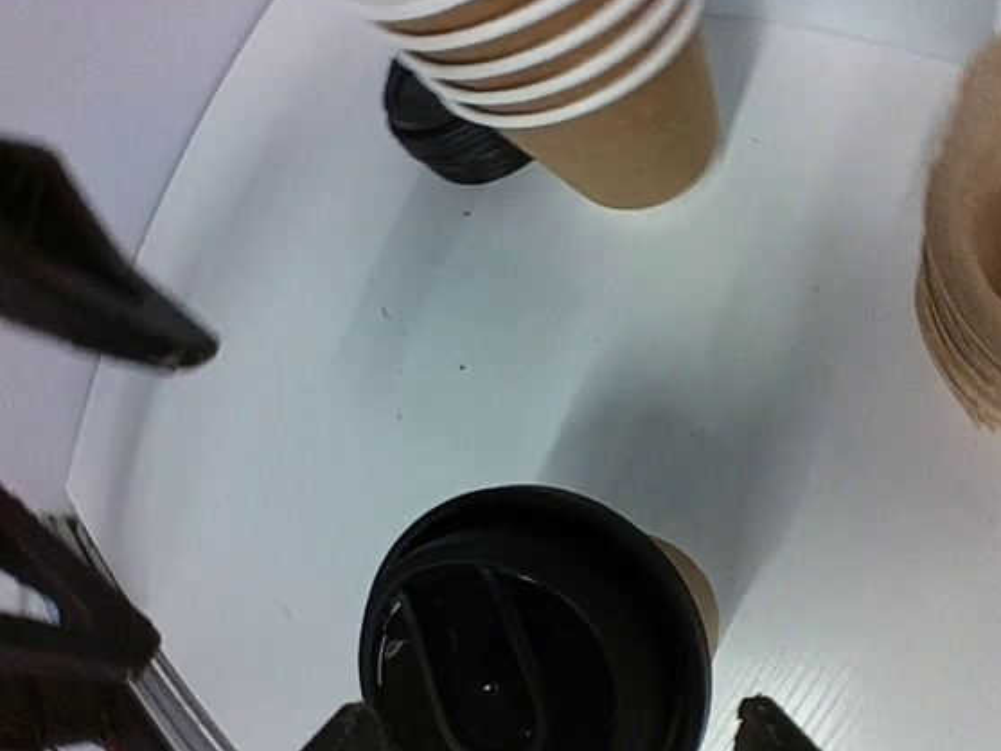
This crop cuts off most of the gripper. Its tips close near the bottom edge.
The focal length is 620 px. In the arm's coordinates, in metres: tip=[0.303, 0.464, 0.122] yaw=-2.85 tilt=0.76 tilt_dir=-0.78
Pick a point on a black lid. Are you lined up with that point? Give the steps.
Black lid: pixel (536, 663)
Where the gripper would land if it went straight down: (605, 706)
Offset right in the picture ~ -0.013 m
Offset up in the picture ~ 0.008 m
Picture right, in the arm's axes = (cos(yaw), sin(yaw)) = (cos(-2.85), sin(-2.85)) = (-0.958, -0.287)
Picture up, in the arm's axes = (-sin(yaw), cos(yaw)) = (0.287, -0.958)
Move = offset right * picture right + offset up * picture up = -0.013 * (-0.958, -0.287) + 0.008 * (0.287, -0.958) = (0.015, -0.004) m
New position = tip + move = (0.303, 0.464) + (0.015, -0.004) = (0.318, 0.460) m
Length of the move = sqrt(0.015**2 + (-0.004)**2) = 0.016 m
Lined up (within 0.02 m)? 0.016 < 0.02, so yes
